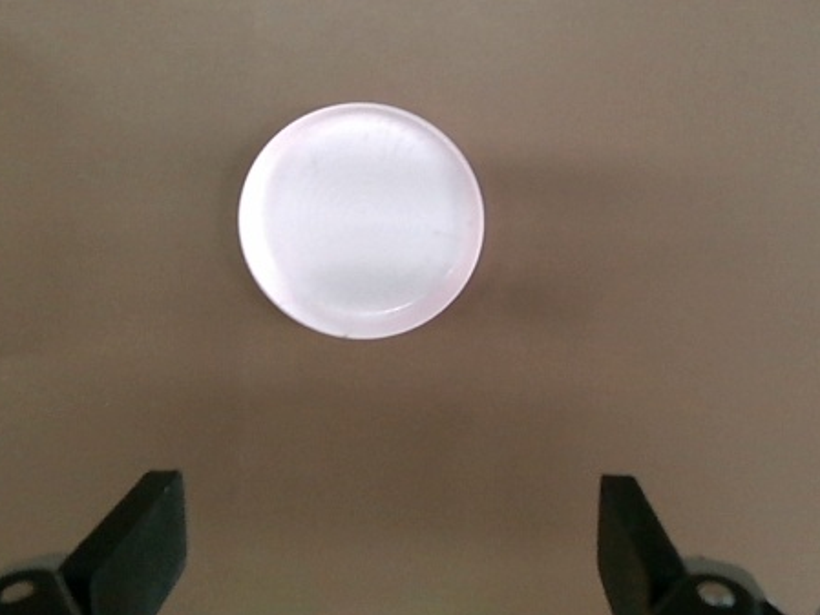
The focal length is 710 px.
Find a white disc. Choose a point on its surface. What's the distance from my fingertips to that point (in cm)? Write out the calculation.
Where the fingertips would meet: pixel (399, 492), depth ~ 16.4 cm
White disc: pixel (362, 199), depth ~ 54.9 cm
Forward = object depth - fingertip depth = 54.9 - 16.4 = 38.5 cm
Right of the fingertips ~ -5.4 cm
Down from the fingertips ~ -8.7 cm
Total distance = sqrt(forward**2 + right**2 + down**2) = sqrt(38.5**2 + (-5.4)**2 + (-8.7)**2) = 39.8 cm
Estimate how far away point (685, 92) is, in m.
0.54
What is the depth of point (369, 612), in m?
0.65
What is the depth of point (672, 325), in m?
0.59
